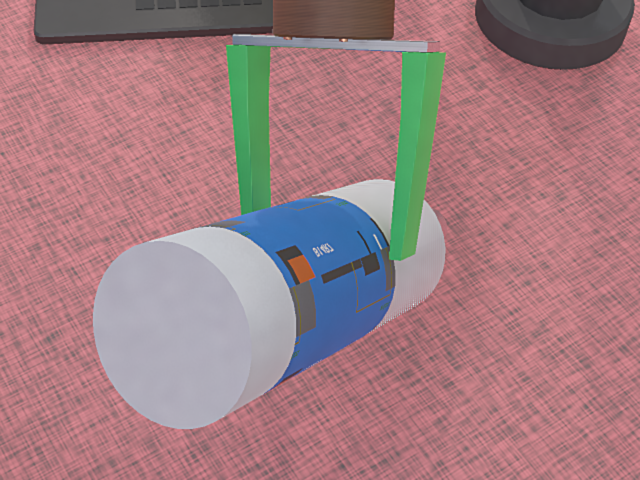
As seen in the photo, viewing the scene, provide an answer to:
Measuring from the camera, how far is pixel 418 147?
564 millimetres

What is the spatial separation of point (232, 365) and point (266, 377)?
23mm

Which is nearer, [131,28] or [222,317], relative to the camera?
[222,317]

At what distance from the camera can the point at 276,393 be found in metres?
0.71

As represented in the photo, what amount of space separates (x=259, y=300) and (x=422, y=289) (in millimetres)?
195

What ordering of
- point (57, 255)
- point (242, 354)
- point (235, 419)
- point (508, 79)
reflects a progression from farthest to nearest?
point (508, 79)
point (57, 255)
point (235, 419)
point (242, 354)

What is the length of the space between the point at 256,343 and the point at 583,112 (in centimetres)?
51.6

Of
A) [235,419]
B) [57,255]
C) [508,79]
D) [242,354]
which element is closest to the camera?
[242,354]

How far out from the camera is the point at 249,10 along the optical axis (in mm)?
931

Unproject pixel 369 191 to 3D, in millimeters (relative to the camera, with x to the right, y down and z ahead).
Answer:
(30, -29, 630)

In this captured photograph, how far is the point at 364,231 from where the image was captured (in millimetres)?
576

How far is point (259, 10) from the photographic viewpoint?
3.056 ft

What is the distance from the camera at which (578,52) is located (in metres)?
0.90

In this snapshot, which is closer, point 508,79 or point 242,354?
point 242,354

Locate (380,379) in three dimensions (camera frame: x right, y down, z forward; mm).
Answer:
(41, 95, 718)

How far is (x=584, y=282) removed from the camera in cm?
77.6

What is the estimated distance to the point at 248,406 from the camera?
0.70 meters

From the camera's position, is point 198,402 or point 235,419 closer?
point 198,402

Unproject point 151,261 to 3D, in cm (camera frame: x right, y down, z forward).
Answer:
(-7.6, 1.0, 47.6)

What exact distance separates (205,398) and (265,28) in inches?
20.36

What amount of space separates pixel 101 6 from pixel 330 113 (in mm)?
231

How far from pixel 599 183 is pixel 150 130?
1.189 ft

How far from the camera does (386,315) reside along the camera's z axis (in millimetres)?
604
